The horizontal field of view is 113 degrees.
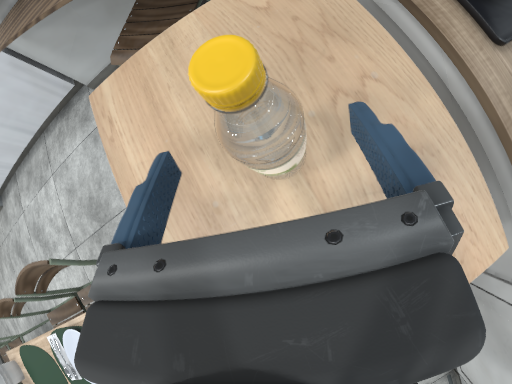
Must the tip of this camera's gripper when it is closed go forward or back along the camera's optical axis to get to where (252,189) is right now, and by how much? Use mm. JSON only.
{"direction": "forward", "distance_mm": 161}

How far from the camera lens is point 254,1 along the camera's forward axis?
323mm

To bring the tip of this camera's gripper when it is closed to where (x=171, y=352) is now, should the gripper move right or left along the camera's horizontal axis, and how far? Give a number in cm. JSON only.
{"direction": "left", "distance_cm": 2.1}

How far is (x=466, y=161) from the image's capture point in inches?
10.13

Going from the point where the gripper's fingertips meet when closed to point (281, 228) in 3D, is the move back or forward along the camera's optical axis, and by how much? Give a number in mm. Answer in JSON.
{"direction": "back", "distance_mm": 82}

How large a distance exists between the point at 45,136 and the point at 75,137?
1.474ft

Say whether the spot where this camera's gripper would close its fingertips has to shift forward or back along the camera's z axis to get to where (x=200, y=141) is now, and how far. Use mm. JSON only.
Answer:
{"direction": "forward", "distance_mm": 178}

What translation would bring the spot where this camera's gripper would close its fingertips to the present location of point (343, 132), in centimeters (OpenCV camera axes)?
(10.4, -4.0, 14.2)

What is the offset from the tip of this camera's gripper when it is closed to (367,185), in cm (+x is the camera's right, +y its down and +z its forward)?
(13.0, 2.4, 13.4)

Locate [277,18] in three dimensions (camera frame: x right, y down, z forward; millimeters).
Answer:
(31, -250, 314)

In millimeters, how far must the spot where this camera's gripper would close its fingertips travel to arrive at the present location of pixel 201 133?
197

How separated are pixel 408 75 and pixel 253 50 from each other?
289 mm

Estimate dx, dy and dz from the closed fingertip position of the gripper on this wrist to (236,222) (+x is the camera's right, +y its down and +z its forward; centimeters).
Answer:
(-2.5, 6.9, 16.4)

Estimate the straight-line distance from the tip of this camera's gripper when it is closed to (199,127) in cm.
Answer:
20.2

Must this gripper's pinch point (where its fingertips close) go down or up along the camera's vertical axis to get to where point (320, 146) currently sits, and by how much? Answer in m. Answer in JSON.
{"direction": "up", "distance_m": 0.023}

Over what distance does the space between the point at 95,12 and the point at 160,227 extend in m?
1.51

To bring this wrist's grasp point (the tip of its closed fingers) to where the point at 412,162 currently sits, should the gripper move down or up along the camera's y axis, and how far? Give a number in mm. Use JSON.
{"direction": "down", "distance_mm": 20}

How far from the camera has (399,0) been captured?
0.913 ft

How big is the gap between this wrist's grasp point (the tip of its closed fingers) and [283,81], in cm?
19.6

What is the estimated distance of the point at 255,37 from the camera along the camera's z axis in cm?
32.0
